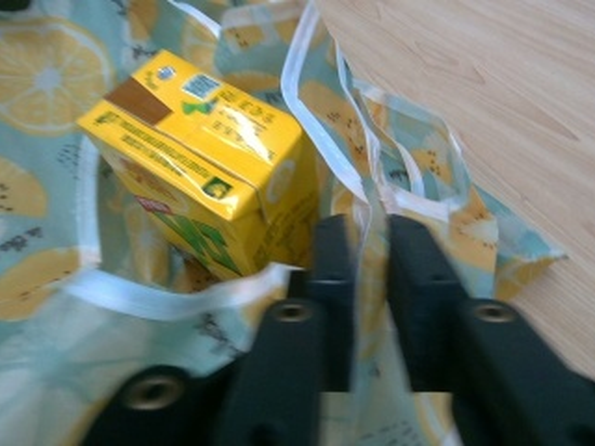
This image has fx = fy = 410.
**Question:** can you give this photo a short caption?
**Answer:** gripper over a yellow carton in a fruit-print bag

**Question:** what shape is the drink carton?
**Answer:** a rectangular box

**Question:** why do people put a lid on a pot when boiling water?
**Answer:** it keeps the heat in so the water boils faster.

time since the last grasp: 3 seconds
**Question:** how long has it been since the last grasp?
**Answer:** it's been 3 seconds since the last grasp.

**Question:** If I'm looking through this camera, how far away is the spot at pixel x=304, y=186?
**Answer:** approximately 0.128 m

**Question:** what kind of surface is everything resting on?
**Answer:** it's all on a light surface with a wood grain look.

